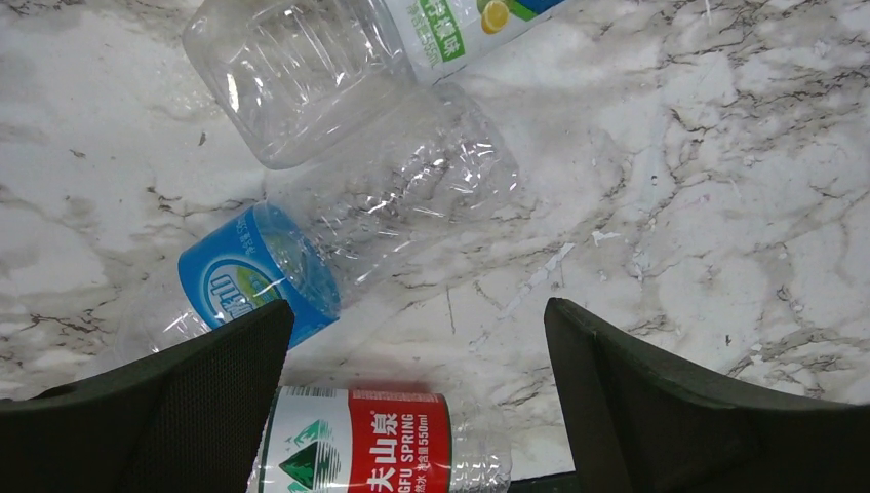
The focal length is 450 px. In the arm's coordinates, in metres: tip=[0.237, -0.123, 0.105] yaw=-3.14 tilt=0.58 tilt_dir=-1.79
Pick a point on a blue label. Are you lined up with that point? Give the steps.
Blue label: at (231, 274)
Where the gripper would land: (397, 232)
Error right in the picture ≈ -0.070 m
Error up in the picture ≈ 0.000 m
Picture right, in the arm's axes = (cos(yaw), sin(yaw)) = (cos(-3.14), sin(-3.14)) = (-1.000, -0.002)
Picture up, in the arm's axes = (-sin(yaw), cos(yaw)) = (0.002, -1.000)
Move = error right × picture right + error up × picture up = -0.070 × (-1.000, -0.002) + 0.000 × (0.002, -1.000) = (0.070, 0.000) m
Goal = tip + move = (0.237, -0.123) + (0.070, 0.000) = (0.307, -0.123) m
Distance to move = √(0.070² + 0.000²) = 0.070 m
Lined up (within 0.02 m)? 0.070 ≥ 0.02, so no
